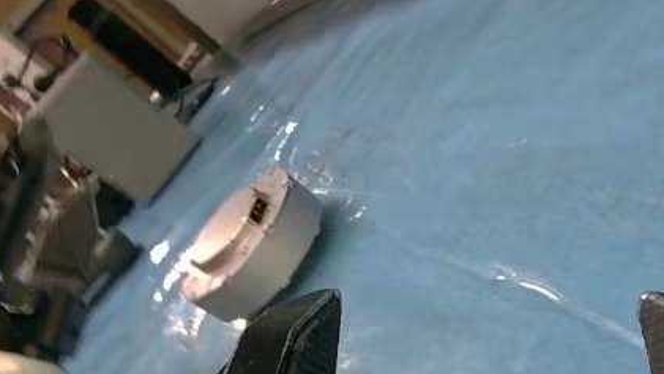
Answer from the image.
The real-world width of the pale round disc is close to nine centimetres.
